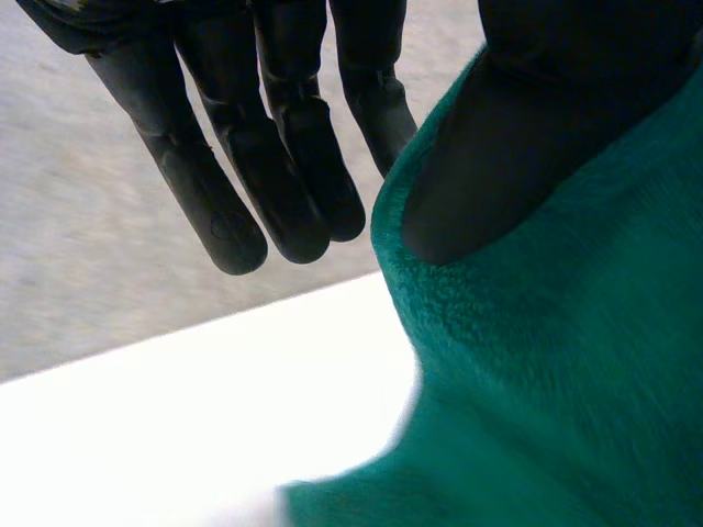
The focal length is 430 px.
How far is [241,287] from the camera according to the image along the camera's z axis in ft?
1.948

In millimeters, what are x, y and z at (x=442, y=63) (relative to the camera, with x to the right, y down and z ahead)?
(154, -351, 736)

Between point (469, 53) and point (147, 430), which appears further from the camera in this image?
point (469, 53)

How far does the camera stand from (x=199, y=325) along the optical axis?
0.562m

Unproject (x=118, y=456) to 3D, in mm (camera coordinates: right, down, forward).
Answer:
(-171, 138, 312)

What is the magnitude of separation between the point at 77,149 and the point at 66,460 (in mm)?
337

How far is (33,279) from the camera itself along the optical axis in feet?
1.549

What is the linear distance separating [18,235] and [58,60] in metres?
0.195

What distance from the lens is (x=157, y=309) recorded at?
0.541 metres

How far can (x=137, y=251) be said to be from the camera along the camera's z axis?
524 millimetres

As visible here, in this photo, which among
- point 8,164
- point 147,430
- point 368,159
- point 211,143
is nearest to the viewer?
point 147,430

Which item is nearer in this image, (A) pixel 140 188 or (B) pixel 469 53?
(A) pixel 140 188

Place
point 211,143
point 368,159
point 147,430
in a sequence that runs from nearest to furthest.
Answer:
1. point 147,430
2. point 211,143
3. point 368,159

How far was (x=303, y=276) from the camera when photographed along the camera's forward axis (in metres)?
0.641

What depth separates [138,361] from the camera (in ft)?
1.551

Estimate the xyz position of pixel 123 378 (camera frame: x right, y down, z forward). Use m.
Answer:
(-0.234, 0.114, 0.438)

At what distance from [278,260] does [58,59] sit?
34.1cm

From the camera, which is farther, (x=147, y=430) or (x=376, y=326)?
(x=376, y=326)

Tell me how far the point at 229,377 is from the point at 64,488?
152 millimetres

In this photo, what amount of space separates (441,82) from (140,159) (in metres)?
0.502

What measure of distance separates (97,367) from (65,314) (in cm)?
7.5

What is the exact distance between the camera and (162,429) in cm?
33.7

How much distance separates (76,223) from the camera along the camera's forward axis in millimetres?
488
